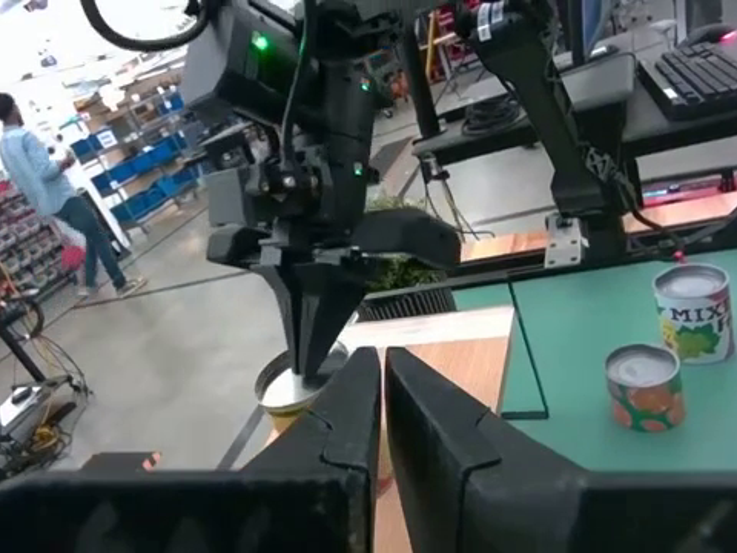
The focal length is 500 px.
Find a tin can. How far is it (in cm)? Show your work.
Location: (688, 284)
Edges: (689, 265), (699, 363)
Span in pixels = sqrt((699 - 689)^2 + (363 - 265)^2) = 99 px
Actual span ≈ 10.1 cm
Distance from the camera = focal length * actual span / span in pixels = 500 * 10.1 / 99 = 51.0 cm
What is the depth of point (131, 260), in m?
5.509
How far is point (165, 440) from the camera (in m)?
2.344
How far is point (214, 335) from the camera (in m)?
3.178
